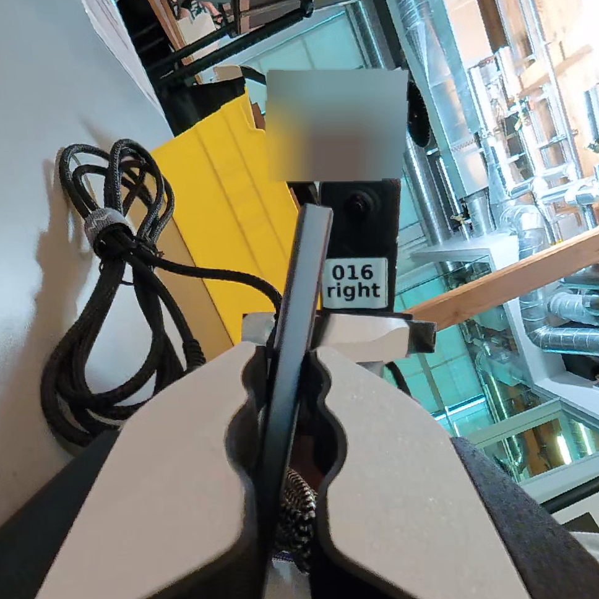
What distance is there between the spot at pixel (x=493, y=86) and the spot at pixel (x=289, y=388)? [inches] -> 205.6
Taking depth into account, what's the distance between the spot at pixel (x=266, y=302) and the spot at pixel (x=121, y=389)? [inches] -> 12.1
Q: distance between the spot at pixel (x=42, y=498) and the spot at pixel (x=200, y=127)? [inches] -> 15.9
